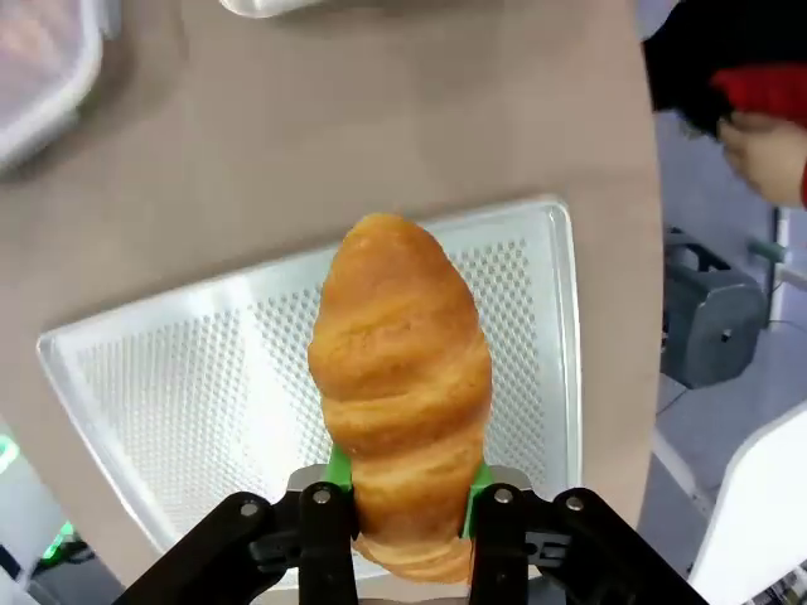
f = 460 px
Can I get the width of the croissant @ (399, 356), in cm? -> ~4.3 cm.
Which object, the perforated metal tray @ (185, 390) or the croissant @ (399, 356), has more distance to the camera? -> The perforated metal tray.
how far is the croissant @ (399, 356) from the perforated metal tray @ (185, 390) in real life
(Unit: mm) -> ~270 mm.
